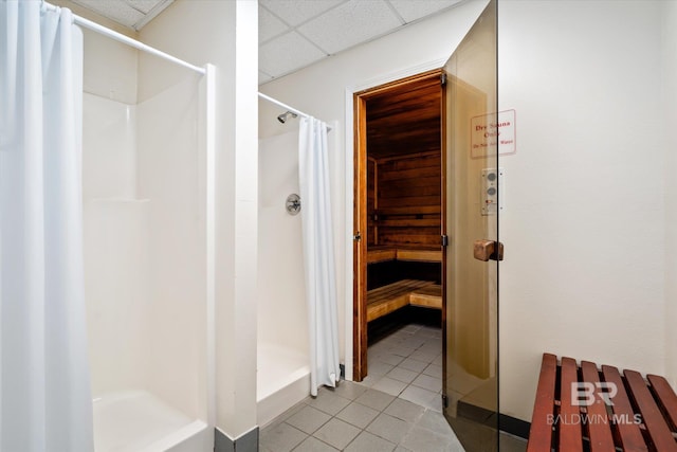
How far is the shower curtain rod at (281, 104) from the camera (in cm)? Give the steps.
Edges: (257, 93), (309, 117)
Actual size ≈ 37.6 cm
Size in the image = √((309 − 257)² + (117 − 93)²) = 57 px
Focal length ≈ 300 px
Depth = focal length × actual size / size in the image = 300 × 37.6 / 57 = 197.9 cm
